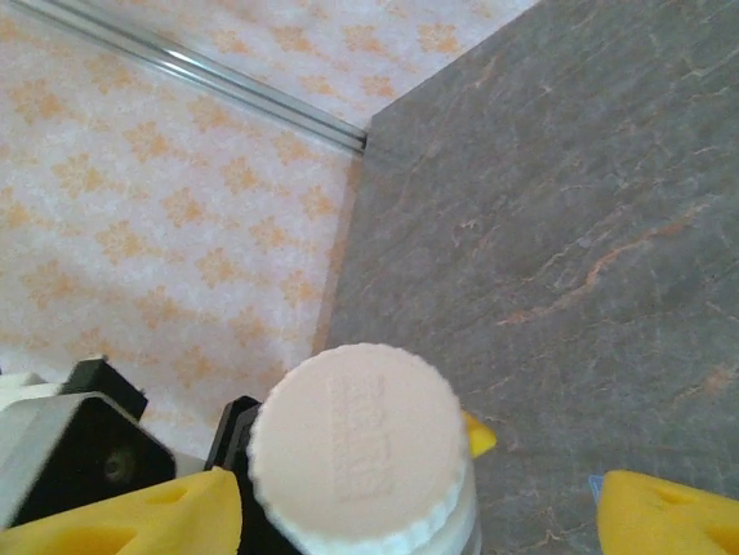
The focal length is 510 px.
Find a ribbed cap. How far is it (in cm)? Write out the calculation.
Position in the image: (359, 445)
Opposite edges: (283, 532), (440, 375)
Apparent size = √((440 − 283)² + (532 − 375)²) = 222 px
True size ≈ 4.0 cm
Distance = focal length × true size / apparent size = 510 × 4.0 / 222 = 9.2 cm
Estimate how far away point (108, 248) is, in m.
0.649
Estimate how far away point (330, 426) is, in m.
0.097
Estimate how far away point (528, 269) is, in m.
0.415
